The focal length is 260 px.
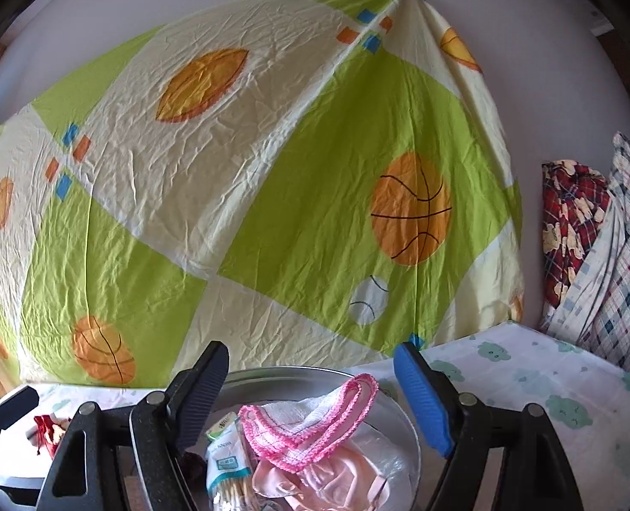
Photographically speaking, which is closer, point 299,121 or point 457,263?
point 299,121

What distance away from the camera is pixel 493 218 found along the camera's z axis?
344 millimetres

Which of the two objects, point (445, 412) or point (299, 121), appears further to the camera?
point (299, 121)

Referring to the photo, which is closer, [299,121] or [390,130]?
[299,121]

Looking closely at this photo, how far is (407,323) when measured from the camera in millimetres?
379

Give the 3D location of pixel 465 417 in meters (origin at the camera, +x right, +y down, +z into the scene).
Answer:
(0.046, 0.048, 0.058)

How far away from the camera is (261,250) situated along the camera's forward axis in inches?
13.81

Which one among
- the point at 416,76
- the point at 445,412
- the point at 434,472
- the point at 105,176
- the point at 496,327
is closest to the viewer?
the point at 445,412

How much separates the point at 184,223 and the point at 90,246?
176mm

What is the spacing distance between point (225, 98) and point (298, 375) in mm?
380

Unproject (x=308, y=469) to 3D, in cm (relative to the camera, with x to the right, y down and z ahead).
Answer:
(-0.3, 14.2, 13.1)

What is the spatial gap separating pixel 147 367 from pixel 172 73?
0.485m

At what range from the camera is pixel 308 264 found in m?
0.366

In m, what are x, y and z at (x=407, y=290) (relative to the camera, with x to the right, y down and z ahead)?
(0.139, 0.051, 0.373)

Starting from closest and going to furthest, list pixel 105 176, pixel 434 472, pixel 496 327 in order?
pixel 434 472
pixel 105 176
pixel 496 327

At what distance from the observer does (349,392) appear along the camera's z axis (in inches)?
7.67

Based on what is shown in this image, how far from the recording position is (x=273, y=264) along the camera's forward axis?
0.360m

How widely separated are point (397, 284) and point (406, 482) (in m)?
0.285

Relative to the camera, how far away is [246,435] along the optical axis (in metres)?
0.178

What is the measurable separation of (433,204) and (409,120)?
0.137m

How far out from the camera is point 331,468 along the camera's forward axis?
0.130m

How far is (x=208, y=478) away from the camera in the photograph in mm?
135

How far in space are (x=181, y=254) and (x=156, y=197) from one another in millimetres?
90
